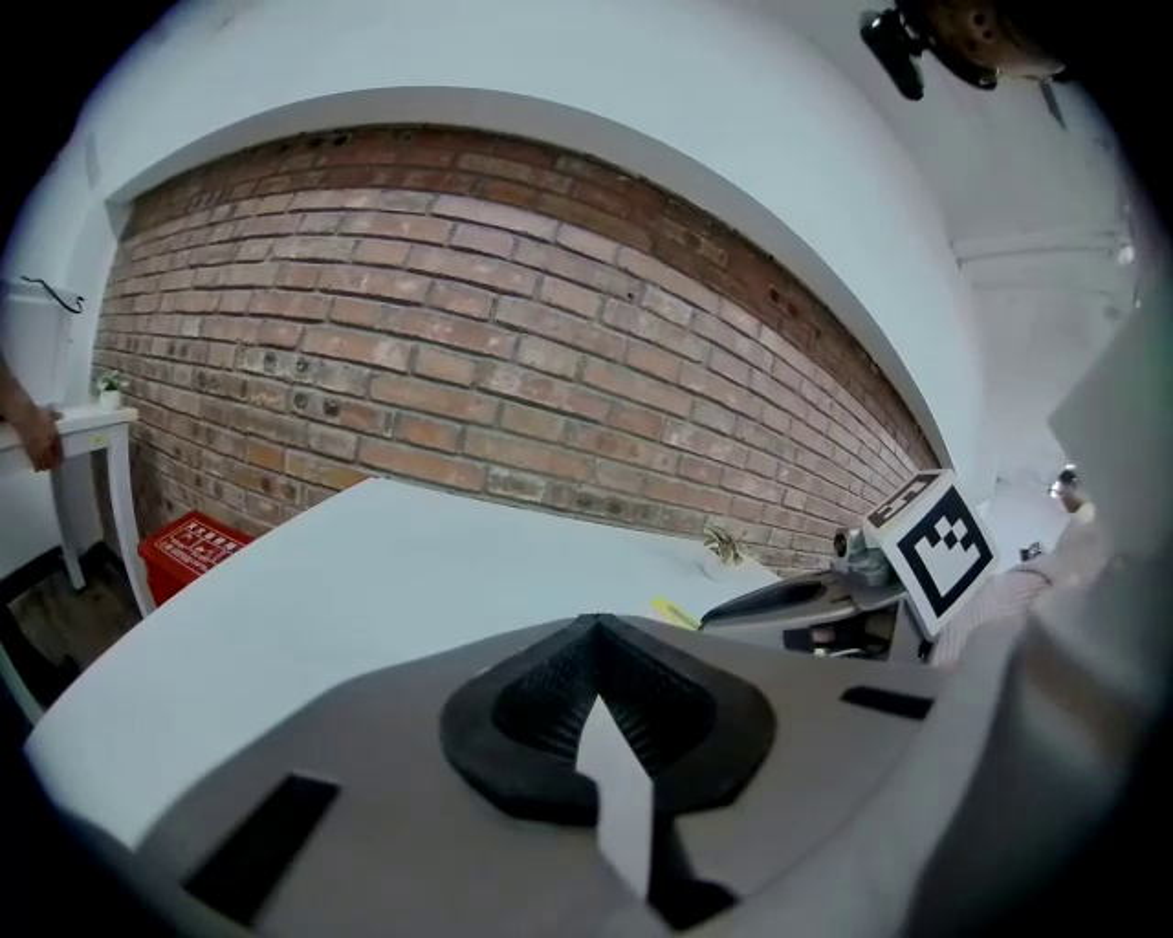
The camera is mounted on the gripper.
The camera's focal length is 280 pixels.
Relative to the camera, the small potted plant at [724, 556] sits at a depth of fifteen inches.
